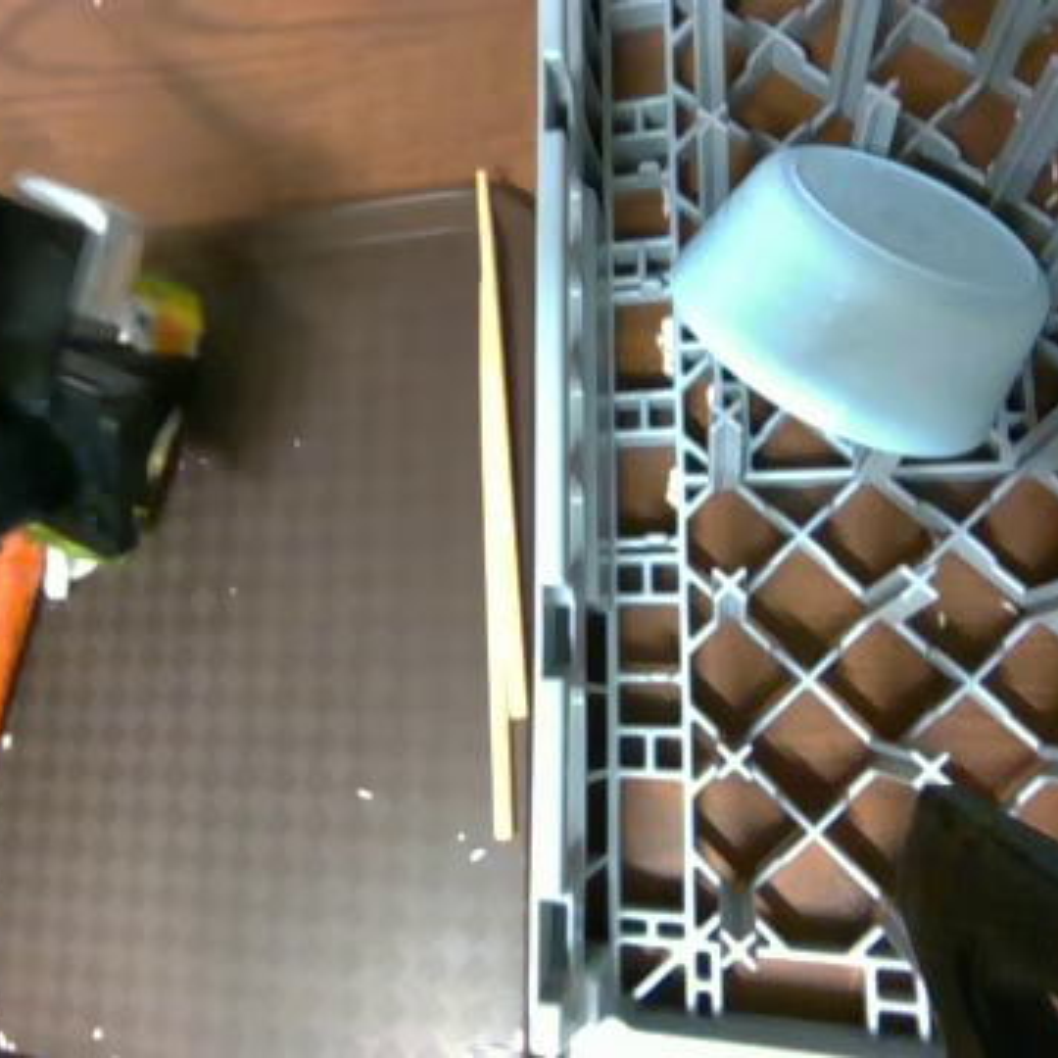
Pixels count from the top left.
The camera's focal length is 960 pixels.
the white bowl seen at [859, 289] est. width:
4.0 in.
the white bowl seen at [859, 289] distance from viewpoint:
10.5 in.
